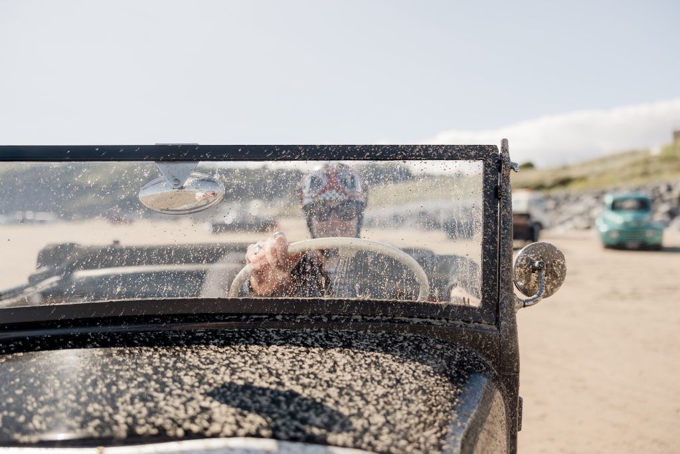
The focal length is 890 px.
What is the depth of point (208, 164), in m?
3.252
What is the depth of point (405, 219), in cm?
326.2
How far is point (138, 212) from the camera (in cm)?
322.1
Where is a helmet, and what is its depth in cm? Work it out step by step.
Location: (332, 189)
Endpoints: (298, 191), (367, 187)
Apparent size = √((367 - 298)² + (191 - 187)²) = 69 px
True size ≈ 25.2 cm
Depth = focal length · true size / apparent size = 890 · 25.2 / 69 = 325.0 cm
